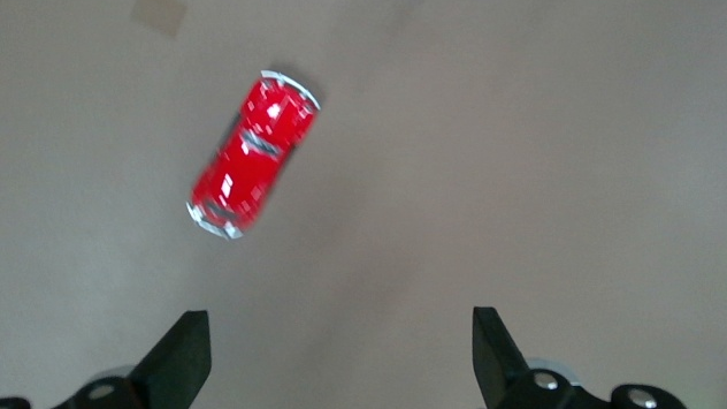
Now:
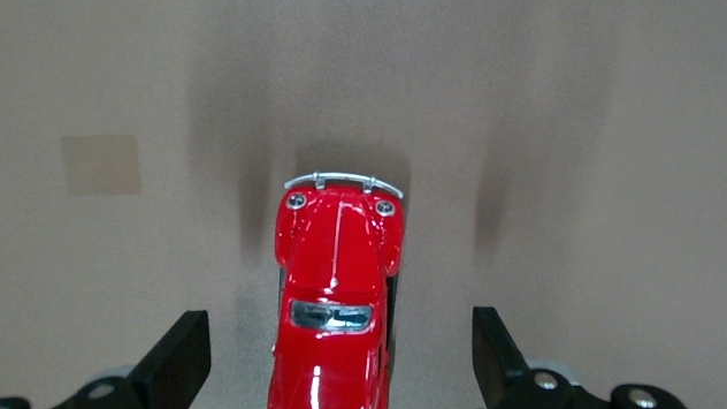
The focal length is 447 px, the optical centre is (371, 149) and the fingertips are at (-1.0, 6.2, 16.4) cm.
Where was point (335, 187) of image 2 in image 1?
[287, 87]
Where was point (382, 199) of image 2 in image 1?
[309, 105]
